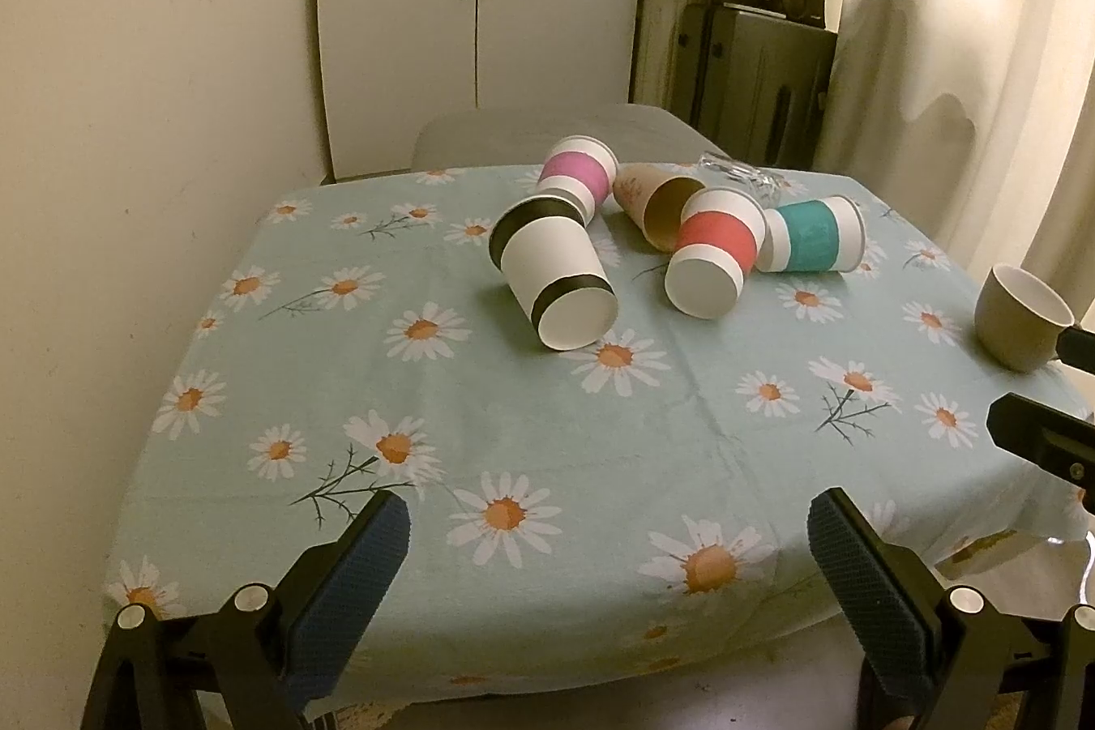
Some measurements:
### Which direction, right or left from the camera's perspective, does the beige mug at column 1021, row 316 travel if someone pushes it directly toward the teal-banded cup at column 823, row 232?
left

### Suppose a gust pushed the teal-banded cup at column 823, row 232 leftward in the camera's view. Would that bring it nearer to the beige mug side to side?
no

